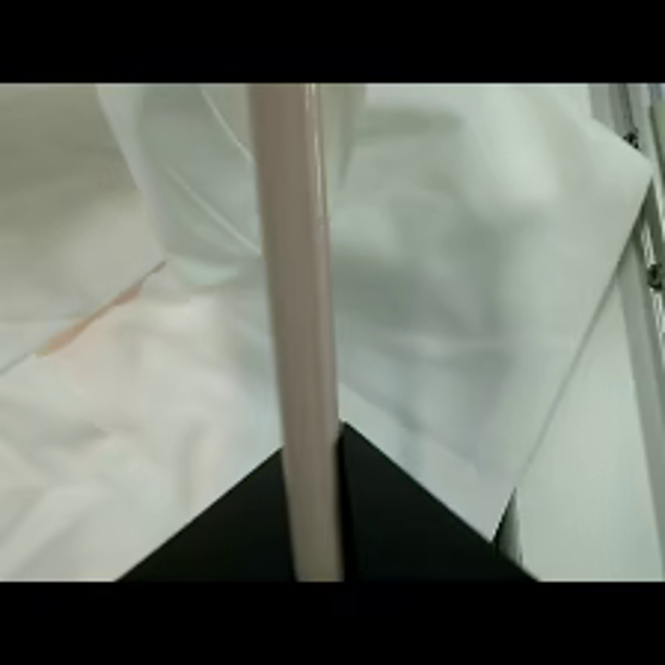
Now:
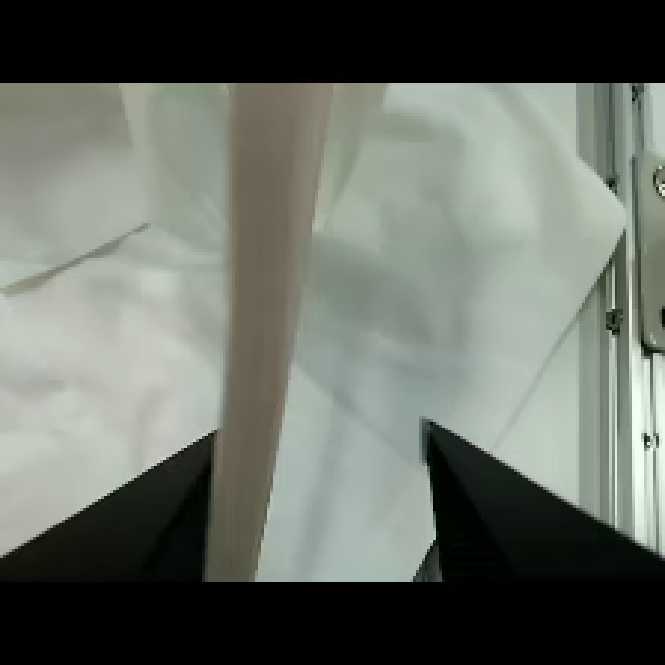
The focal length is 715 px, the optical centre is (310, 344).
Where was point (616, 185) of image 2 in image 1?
[636, 138]
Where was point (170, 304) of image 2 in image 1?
[197, 336]
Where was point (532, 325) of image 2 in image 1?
[568, 296]
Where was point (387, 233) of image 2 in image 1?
[402, 229]
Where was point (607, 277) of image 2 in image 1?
[641, 233]
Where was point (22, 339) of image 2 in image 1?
[60, 394]
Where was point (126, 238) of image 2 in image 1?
[146, 281]
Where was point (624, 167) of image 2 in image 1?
[642, 119]
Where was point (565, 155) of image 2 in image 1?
[575, 118]
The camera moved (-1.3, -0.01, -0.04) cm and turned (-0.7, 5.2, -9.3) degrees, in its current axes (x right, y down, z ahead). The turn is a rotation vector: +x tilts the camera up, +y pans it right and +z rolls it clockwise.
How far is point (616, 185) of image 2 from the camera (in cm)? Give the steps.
Same point in image 1: (636, 138)
Lens distortion: small
With the camera's turn undone = (636, 138) rotated by (0.7, -5.2, 9.3) degrees = (590, 185)
Parallax in x = 590 − 616 = -26 px
Pixels from centre = 590 − 310 = 280 px
Depth = (focal length × move right − pixels from centre × move ahead) ÷ parallax = (715 × (-1.3) − 280 × (-0.04)) ÷ (-26) = (-929.5 − (-11.2)) ÷ (-26) = -918.3 ÷ (-26) = 35.3 cm
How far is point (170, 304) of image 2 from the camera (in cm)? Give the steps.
Same point in image 1: (197, 336)
Lens distortion: small
With the camera's turn undone = (197, 336) rotated by (0.7, -5.2, 9.3) degrees = (133, 303)
Parallax in x = 133 − 170 = -37 px
Pixels from centre = 133 − 310 = -177 px
Depth = (focal length × move right − pixels from centre × move ahead) ÷ parallax = (715 × (-1.3) − (-177) × (-0.04)) ÷ (-37) = (-929.5 − 7.08) ÷ (-37) = -936.58 ÷ (-37) = 25.3 cm
